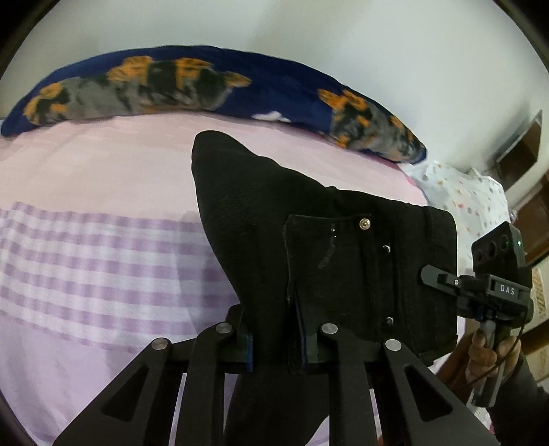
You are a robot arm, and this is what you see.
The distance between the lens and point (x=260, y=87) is 0.29 meters.
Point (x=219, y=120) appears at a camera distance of 0.32 meters.
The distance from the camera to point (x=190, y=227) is 0.22 meters.
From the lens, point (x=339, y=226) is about 0.14 meters away.
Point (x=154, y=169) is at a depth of 0.23 meters.
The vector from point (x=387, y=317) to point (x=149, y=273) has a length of 0.21 meters.
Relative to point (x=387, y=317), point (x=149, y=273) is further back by 0.05 meters.
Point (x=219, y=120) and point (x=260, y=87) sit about 0.09 meters from each other.
